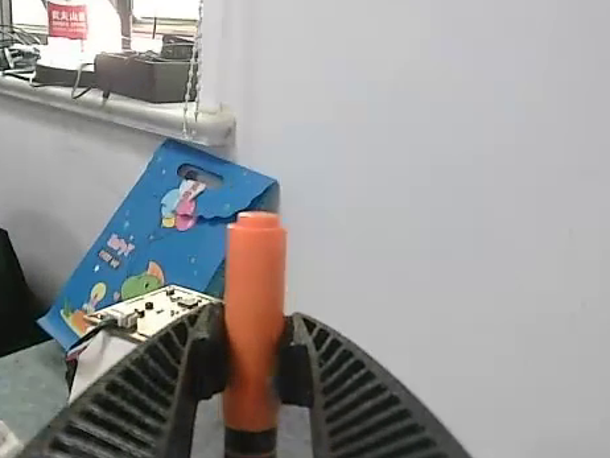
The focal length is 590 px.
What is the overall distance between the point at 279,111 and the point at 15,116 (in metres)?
0.690

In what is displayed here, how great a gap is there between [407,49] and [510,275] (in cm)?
21.0

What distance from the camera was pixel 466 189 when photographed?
1.630 ft

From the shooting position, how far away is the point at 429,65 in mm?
501

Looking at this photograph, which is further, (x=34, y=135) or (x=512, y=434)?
(x=34, y=135)

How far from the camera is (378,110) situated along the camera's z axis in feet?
1.778

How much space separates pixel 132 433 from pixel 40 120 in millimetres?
1054

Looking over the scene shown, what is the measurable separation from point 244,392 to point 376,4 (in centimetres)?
47.4

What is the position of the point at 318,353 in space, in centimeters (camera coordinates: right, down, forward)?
(0.3, 2.3, 11.1)

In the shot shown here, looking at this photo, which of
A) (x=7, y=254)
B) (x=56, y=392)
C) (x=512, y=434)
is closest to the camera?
(x=512, y=434)

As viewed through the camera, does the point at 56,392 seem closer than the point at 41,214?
Yes

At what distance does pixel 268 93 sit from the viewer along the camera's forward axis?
631mm

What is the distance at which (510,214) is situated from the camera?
1.560ft

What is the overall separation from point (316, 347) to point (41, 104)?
1.031 meters

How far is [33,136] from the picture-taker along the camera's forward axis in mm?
1049

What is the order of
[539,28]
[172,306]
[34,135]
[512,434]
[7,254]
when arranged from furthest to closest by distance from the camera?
[34,135] → [7,254] → [512,434] → [539,28] → [172,306]

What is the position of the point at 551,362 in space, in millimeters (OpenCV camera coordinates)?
(192, 104, 472)

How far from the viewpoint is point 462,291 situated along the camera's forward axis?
513 millimetres

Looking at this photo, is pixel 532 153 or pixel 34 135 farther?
pixel 34 135

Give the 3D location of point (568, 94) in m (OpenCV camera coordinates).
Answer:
(0.191, -0.098, 0.434)

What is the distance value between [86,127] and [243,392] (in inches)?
34.96

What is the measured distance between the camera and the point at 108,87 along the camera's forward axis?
86.0 centimetres

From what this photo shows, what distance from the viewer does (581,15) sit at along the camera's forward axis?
1.377 ft
